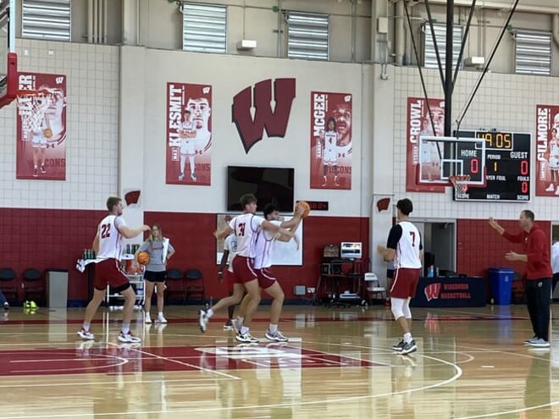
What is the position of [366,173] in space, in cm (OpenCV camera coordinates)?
(228, -96, 2545)

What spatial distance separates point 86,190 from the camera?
23047mm

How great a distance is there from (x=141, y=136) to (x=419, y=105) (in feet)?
24.8

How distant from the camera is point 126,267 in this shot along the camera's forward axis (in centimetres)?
2262

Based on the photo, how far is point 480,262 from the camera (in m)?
26.4

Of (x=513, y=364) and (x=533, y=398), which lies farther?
(x=513, y=364)

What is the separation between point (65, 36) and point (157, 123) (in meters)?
2.99

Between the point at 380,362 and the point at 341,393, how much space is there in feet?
8.74

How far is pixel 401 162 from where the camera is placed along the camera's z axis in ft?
84.3

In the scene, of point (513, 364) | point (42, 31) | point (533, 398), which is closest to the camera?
point (533, 398)

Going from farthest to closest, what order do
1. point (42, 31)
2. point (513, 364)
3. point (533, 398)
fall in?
point (42, 31) → point (513, 364) → point (533, 398)

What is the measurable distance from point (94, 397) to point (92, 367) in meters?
2.25

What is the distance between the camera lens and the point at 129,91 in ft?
76.1

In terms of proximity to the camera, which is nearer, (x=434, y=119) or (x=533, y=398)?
(x=533, y=398)

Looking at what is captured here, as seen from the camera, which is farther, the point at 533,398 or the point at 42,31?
the point at 42,31

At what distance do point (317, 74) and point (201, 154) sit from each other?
3729mm

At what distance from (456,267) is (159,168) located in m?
8.52

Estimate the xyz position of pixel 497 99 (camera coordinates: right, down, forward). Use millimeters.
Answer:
(5943, -3000, 26391)

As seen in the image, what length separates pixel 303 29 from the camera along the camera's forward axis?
25.1m

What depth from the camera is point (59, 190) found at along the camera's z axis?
2284 cm

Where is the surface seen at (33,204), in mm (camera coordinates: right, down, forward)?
(-5756, -119, 22656)

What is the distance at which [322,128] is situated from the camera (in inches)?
986

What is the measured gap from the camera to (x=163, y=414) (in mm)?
7383
